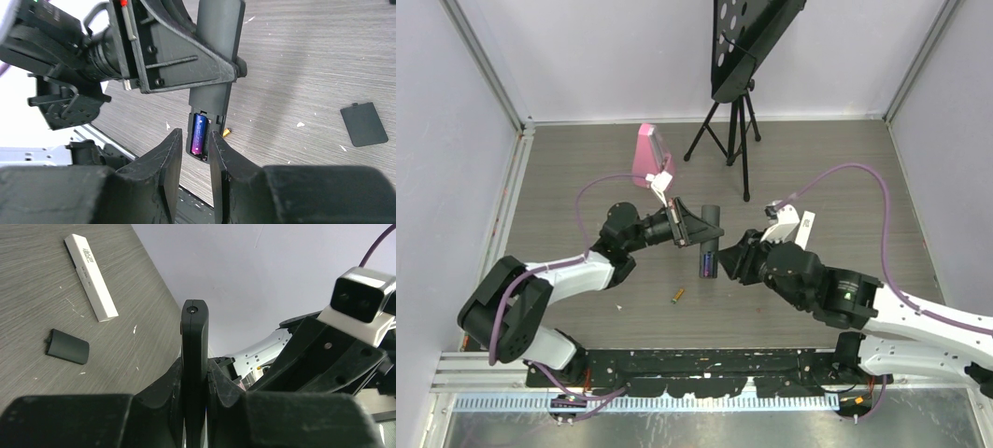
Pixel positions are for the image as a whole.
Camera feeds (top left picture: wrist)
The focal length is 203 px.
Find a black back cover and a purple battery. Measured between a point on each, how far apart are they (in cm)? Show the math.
Black back cover: pixel (364, 124), depth ≈ 27.2 cm
Purple battery: pixel (198, 133), depth ≈ 19.5 cm
Offset in the image plane ≈ 22.6 cm
Depth offset = 27.2 − 19.5 = 7.7 cm
Total distance = √(offset in the image plane² + depth offset²) = √(22.6² + 7.7²) = 23.9 cm
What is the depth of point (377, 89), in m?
0.279
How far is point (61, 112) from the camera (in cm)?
25.0
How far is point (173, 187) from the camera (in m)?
0.107
